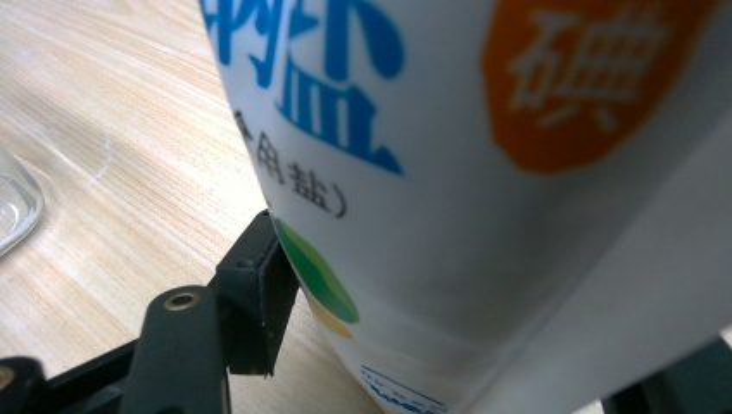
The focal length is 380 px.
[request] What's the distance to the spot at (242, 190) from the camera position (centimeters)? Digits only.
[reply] 15.6
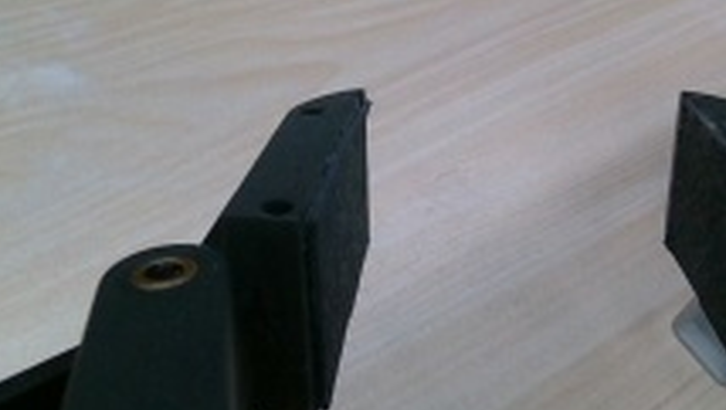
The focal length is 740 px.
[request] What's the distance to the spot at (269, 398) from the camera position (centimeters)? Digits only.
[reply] 9.0
